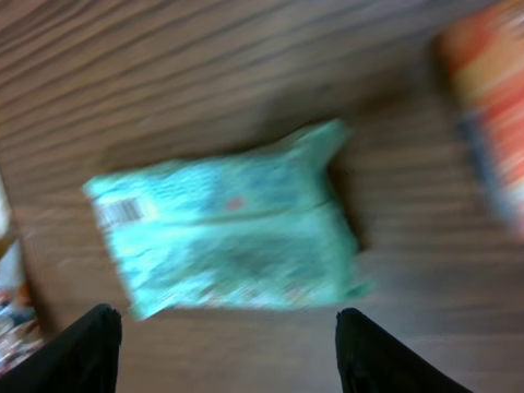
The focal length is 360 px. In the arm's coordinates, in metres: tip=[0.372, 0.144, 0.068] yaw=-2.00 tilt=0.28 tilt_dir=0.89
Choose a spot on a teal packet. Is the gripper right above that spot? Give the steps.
Teal packet: at (228, 235)
Spot straight below the gripper: (270, 239)
Gap right in the picture ≈ -0.018 m
Gap up in the picture ≈ -0.002 m
Picture right, in the arm's axes = (cos(yaw), sin(yaw)) = (cos(-2.00), sin(-2.00)) = (-0.416, -0.909)
Picture up, in the arm's axes = (-sin(yaw), cos(yaw)) = (0.909, -0.416)
Move = gap right × picture right + gap up × picture up = -0.018 × (-0.416, -0.909) + (-0.002) × (0.909, -0.416) = (0.006, 0.017) m
Goal = tip + move = (0.372, 0.144) + (0.006, 0.017) = (0.378, 0.161) m
Length of the move = √(0.006² + 0.017²) = 0.018 m
Lined up (within 0.02 m)? 0.018 < 0.02, so yes
